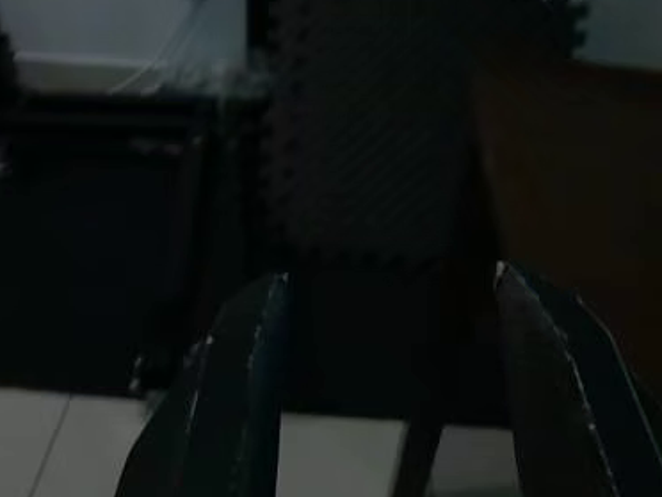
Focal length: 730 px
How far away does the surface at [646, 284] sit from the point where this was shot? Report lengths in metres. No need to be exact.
0.36 m
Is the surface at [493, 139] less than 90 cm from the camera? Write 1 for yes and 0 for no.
1
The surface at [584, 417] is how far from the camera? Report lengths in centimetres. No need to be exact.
8 cm
